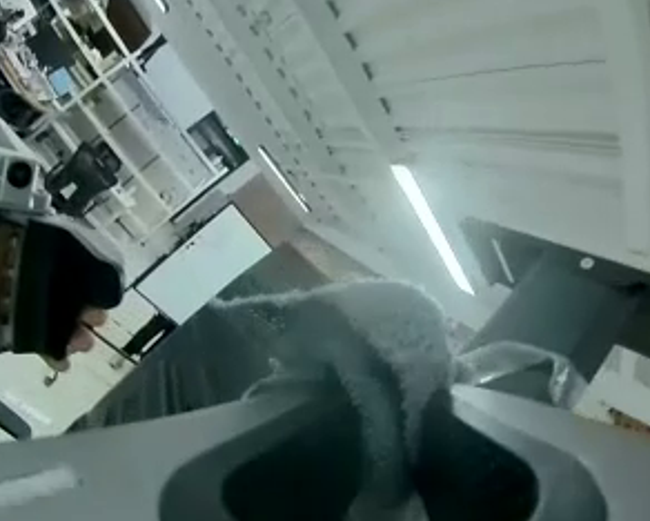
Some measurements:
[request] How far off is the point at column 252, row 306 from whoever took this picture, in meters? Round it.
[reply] 0.11 m.
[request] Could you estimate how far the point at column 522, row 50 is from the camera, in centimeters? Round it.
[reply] 103 cm.
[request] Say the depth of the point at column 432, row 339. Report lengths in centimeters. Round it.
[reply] 10 cm.
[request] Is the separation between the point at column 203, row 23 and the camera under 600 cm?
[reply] Yes.
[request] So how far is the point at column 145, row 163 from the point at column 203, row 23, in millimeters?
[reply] 2016 mm.
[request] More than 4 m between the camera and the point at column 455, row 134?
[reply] No.
